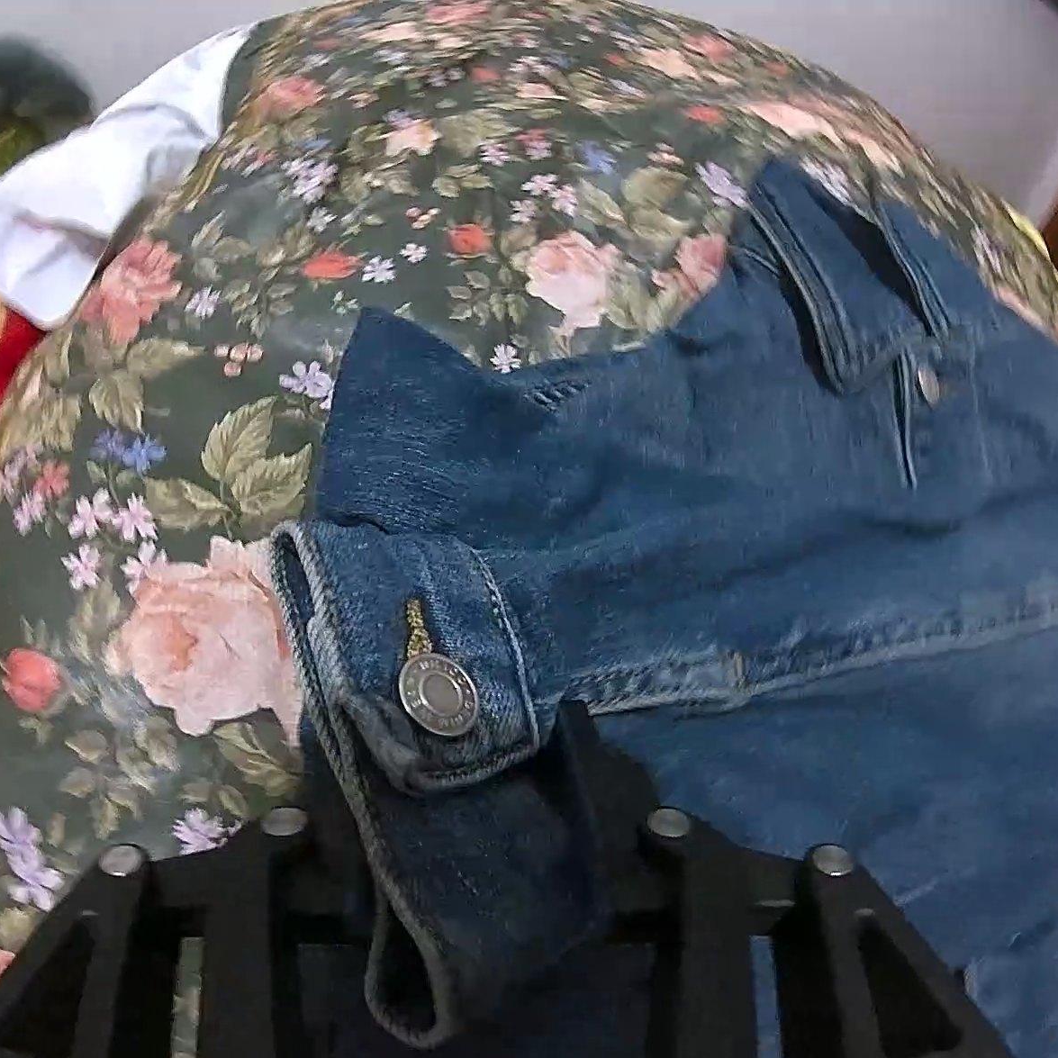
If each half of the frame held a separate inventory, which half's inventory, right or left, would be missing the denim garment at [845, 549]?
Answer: left
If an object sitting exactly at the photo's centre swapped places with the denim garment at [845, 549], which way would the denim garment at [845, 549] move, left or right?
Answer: left
